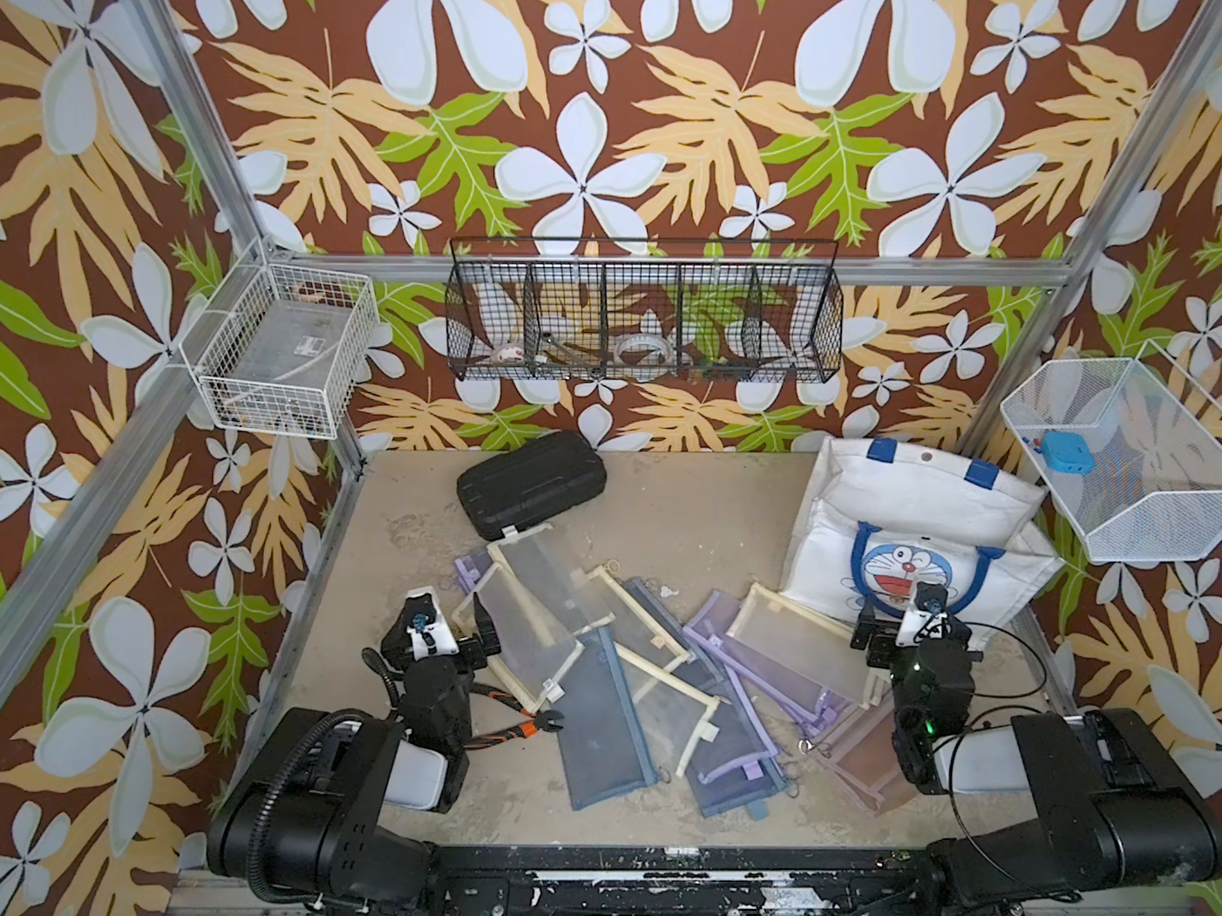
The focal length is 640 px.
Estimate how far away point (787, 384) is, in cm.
113.8
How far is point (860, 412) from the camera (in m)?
1.192
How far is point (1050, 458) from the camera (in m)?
0.872
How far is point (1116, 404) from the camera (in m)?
0.887
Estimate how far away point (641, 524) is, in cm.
114.0
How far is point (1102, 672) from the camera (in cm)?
91.2
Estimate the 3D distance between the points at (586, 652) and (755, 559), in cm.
35.2
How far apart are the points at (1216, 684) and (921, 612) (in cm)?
32.5
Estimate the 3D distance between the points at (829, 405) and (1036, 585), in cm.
48.4
